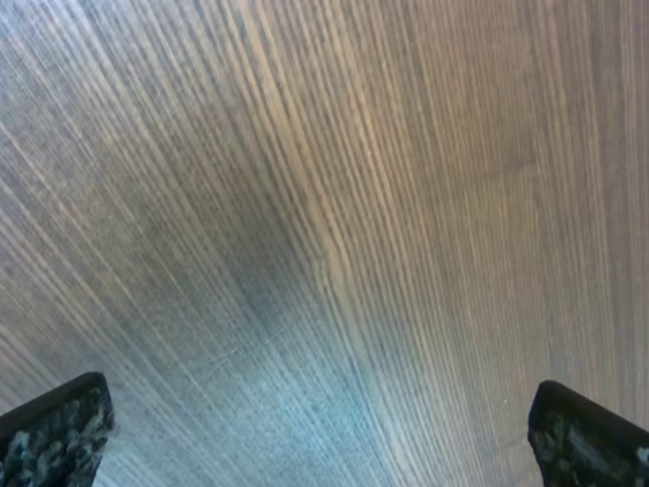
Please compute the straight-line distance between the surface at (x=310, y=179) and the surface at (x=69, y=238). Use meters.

0.077 m

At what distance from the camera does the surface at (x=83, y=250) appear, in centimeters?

13.4 cm

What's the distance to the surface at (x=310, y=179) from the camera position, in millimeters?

149 mm

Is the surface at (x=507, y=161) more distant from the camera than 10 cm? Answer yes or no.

yes

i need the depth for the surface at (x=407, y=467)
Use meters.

0.224 m

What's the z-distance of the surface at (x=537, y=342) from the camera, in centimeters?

22.1 cm

